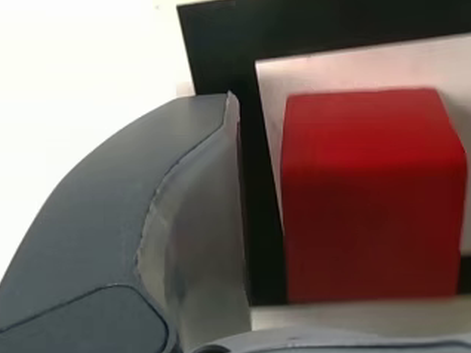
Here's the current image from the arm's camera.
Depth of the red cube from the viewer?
Maybe 12.3 cm.
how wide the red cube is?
I'd estimate 3.9 cm.
